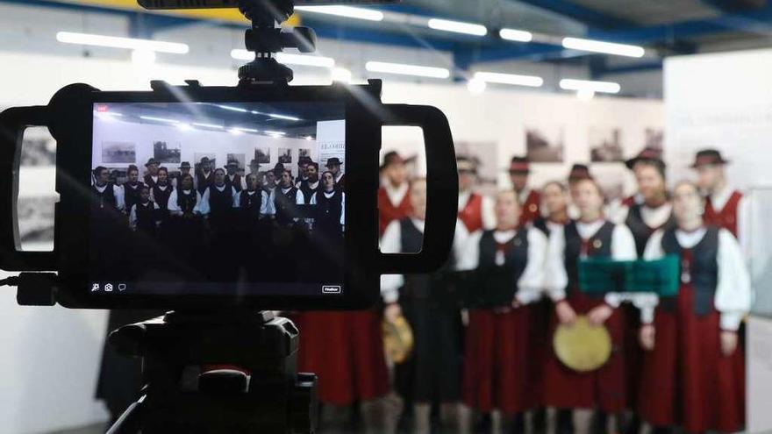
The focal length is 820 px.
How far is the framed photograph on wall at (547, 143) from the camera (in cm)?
502.7
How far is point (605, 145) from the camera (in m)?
5.062
